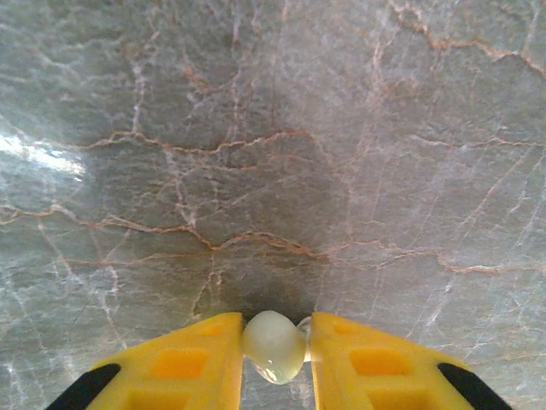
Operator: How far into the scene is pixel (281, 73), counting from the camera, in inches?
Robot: 2.4 inches.
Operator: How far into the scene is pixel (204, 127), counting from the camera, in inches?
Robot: 2.5 inches.
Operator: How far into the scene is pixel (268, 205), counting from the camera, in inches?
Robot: 3.0 inches.
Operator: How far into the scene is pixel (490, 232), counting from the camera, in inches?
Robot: 3.8 inches.
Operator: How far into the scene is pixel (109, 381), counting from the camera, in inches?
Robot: 2.3 inches.
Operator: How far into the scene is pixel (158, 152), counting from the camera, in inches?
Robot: 2.5 inches.
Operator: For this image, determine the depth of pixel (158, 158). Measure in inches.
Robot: 2.5 inches.
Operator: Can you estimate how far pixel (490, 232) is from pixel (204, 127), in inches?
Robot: 3.4 inches.
